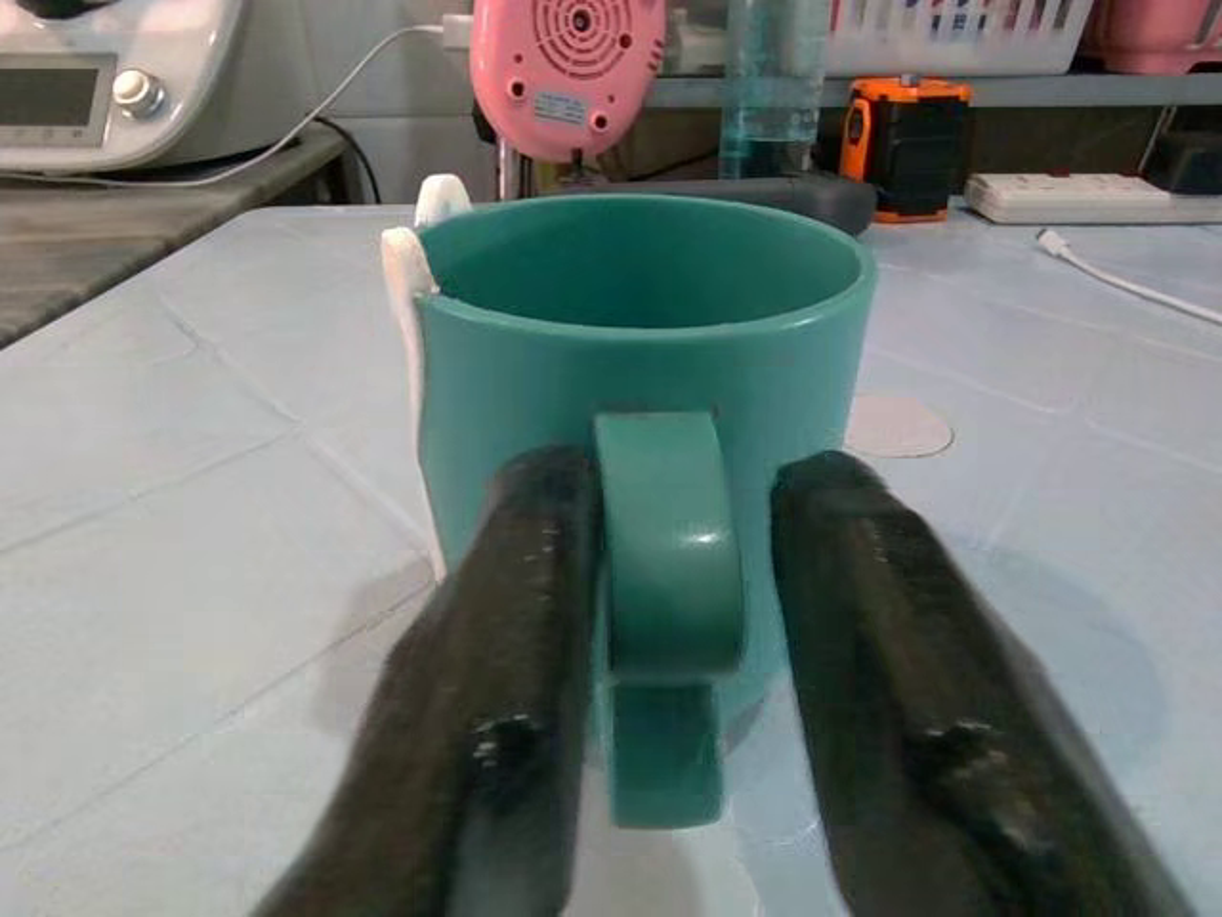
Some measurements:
(1) If this photo were flipped vertically, which side would the pink basket near (x=1138, y=37) be on, left or right?
Solution: right
(2) Suppose the picture is shown in a mirror. Does the white basket near (x=881, y=37) then appear on the right?
Solution: no
(3) Sliding the camera sideways to get the pink basket near (x=1138, y=37) out of the shot quickest, which way should it move, right or left?
Solution: left
(4) If this photo were mirrored side-to-side, on which side of centre would the white basket near (x=881, y=37) be: right or left?
Solution: left
